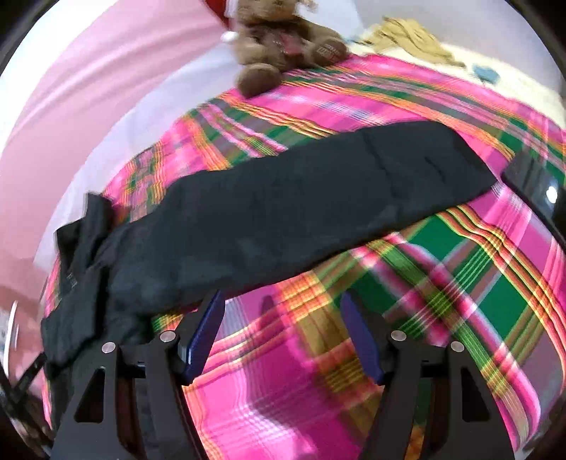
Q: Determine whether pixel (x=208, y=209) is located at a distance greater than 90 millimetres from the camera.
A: yes
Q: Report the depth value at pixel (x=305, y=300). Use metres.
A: roughly 0.153 metres
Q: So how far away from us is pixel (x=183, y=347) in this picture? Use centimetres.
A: roughly 6.6 centimetres
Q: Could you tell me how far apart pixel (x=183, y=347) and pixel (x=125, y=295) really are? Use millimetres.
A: roughly 176 millimetres
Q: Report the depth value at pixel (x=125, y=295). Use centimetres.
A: roughly 18.3 centimetres
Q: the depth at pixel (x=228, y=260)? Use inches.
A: roughly 6.8 inches
